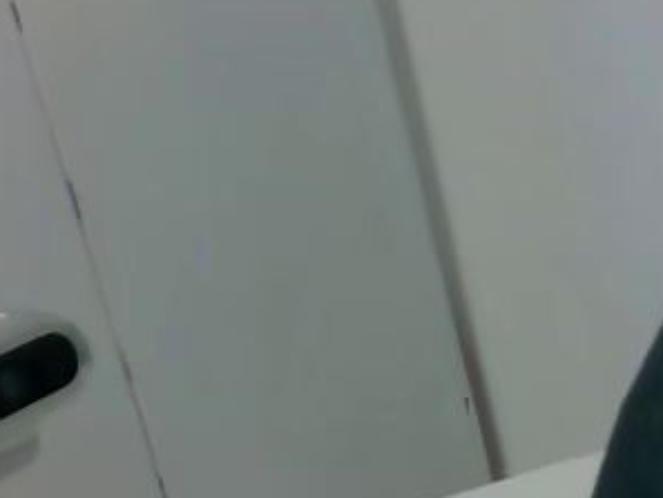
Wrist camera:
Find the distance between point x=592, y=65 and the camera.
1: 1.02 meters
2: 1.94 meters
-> 1
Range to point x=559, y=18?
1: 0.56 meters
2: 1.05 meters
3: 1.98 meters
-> 2
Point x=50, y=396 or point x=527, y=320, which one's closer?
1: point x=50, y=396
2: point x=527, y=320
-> 1
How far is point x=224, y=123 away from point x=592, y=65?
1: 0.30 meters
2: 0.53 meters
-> 2
